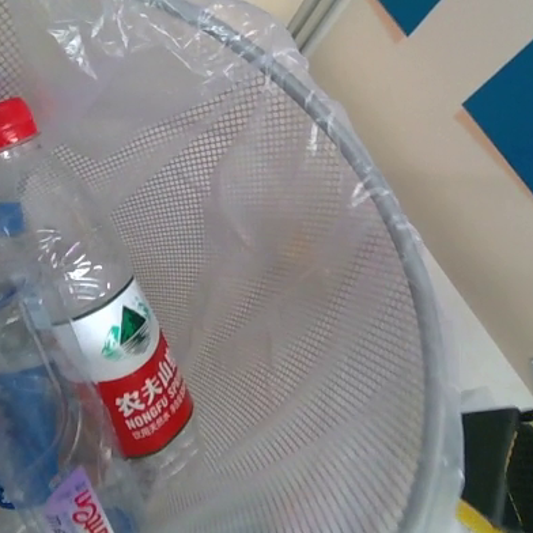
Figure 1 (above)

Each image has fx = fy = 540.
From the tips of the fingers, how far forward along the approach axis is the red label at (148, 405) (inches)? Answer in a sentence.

Measured along the approach axis, the fingertips are short of the red label at (148, 405) by 5.8 in.

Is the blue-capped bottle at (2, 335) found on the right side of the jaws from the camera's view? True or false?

False.

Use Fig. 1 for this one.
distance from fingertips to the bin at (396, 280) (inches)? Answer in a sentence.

The Euclidean distance from the gripper fingertips to the bin at (396, 280) is 5.3 in.

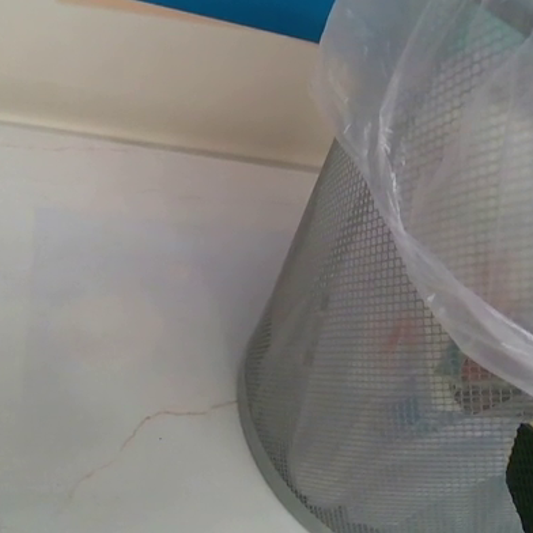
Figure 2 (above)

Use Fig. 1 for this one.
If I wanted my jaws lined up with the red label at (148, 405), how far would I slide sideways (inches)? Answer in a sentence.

The TCP must translate sideways to align with the red label at (148, 405), by 1.8 in to the left.

